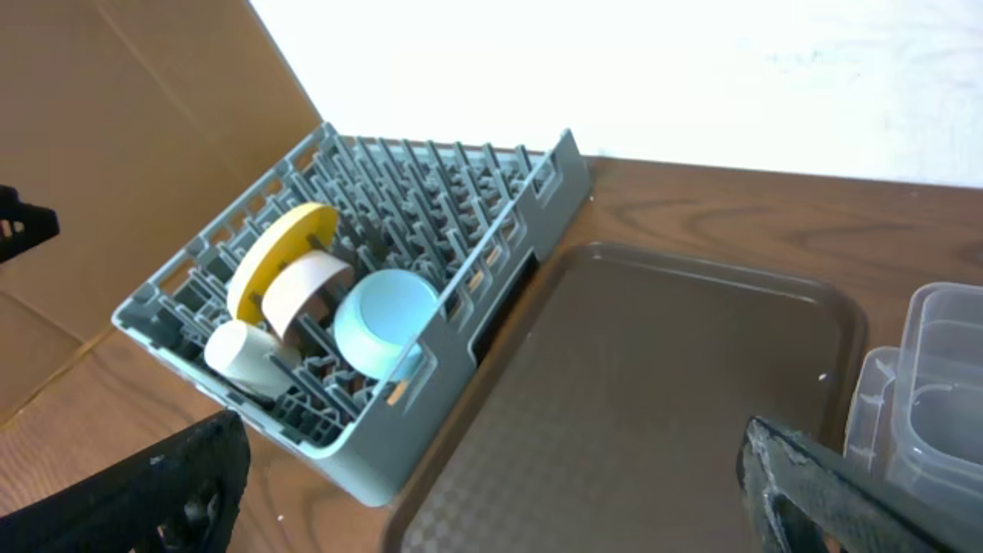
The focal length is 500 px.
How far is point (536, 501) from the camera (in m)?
0.420
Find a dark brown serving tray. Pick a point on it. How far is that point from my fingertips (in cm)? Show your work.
Where the fingertips would meet: at (485, 457), depth ~ 9.5 cm
Dark brown serving tray: at (664, 346), depth ~ 47.7 cm
Ahead = object depth - fingertip depth = 47.7 - 9.5 = 38.2 cm
Right of the fingertips ~ 17.0 cm
Down from the fingertips ~ 3.4 cm
Straight-line distance = sqrt(ahead**2 + right**2 + down**2) = sqrt(38.2**2 + 17.0**2 + 3.4**2) = 41.9 cm
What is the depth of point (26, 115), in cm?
70.9
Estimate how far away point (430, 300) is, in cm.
51.2
